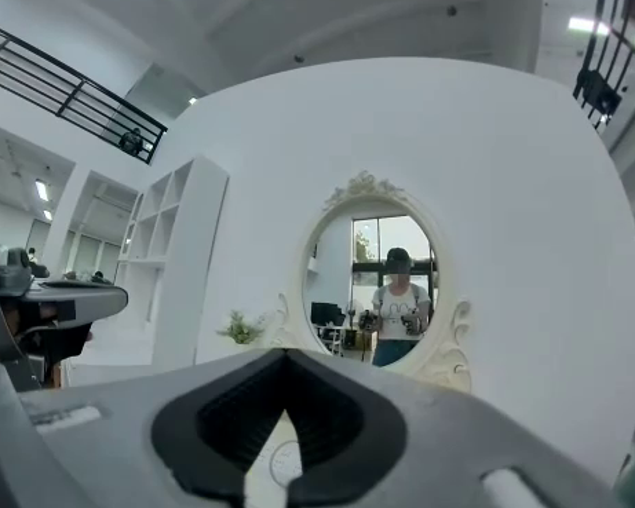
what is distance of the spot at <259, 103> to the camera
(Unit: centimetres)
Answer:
134.4 centimetres
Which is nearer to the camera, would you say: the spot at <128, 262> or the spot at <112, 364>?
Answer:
The spot at <112, 364>
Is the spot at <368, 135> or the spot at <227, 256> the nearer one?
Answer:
The spot at <368, 135>
